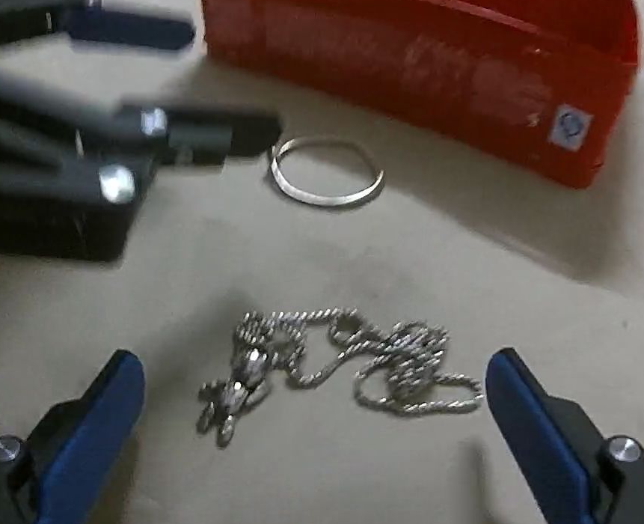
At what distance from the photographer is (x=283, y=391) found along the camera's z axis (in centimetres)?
13.4

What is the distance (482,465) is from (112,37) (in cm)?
19.7

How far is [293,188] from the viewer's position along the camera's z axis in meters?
0.186

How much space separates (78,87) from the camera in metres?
0.249

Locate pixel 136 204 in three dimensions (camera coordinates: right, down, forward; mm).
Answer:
(-37, -11, 85)

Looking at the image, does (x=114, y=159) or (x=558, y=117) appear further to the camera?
(x=558, y=117)

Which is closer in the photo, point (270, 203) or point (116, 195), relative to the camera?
point (116, 195)

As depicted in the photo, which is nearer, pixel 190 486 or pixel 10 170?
pixel 10 170

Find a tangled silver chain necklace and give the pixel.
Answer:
(336, 364)

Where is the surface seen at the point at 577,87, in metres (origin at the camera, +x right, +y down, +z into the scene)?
(0.107, -0.071, 0.160)

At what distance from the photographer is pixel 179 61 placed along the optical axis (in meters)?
0.267

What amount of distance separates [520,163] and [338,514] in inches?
6.70

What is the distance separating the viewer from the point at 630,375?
133 mm

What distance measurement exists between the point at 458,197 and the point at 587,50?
0.276ft

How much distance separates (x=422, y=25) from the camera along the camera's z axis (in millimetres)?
181

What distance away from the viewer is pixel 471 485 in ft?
0.377

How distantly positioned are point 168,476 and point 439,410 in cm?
8.1

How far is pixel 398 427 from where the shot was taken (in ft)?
0.416
